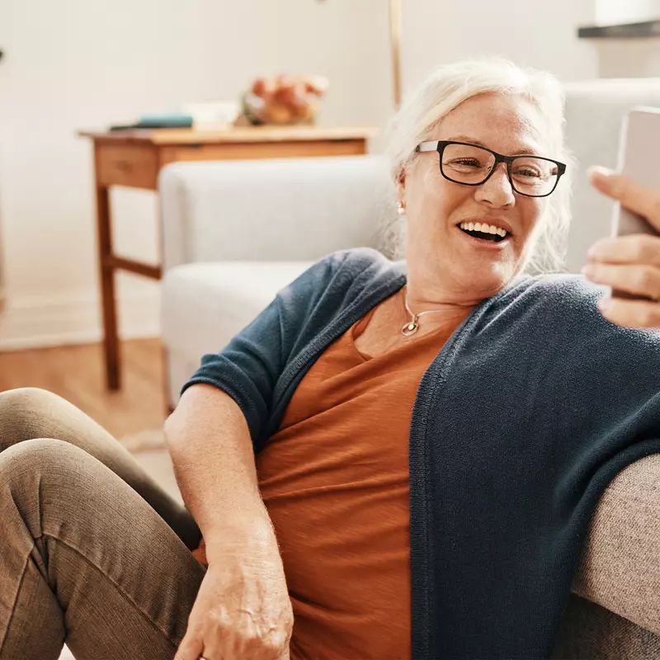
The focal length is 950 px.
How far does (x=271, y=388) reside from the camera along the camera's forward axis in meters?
1.17

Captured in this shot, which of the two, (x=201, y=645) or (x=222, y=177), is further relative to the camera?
(x=222, y=177)

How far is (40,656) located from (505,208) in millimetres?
685

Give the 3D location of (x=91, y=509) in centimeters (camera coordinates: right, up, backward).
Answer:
(-24, -18, -95)

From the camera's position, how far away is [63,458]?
0.98 meters

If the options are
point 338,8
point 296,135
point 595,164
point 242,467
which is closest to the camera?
point 242,467

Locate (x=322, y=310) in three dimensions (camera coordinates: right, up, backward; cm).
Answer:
(-1, 2, -121)

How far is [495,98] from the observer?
110 centimetres

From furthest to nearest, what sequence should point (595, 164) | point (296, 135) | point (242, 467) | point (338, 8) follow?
point (338, 8) > point (296, 135) > point (595, 164) > point (242, 467)

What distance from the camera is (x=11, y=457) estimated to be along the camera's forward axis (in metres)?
0.97

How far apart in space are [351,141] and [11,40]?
153 centimetres

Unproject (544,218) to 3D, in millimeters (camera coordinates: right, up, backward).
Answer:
(269, 140, -1186)

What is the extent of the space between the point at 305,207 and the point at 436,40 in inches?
55.5

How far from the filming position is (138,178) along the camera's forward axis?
2.64 metres

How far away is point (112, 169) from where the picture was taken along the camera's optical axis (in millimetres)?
2816

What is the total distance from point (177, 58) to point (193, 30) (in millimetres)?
133

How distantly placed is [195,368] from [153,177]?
2.14 ft

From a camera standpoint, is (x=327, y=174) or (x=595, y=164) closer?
(x=595, y=164)

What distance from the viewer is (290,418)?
1137 mm

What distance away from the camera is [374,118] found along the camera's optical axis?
13.3ft

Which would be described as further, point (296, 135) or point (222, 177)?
point (296, 135)

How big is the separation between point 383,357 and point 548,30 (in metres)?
2.05

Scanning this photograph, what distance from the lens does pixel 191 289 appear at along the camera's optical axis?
80.4 inches
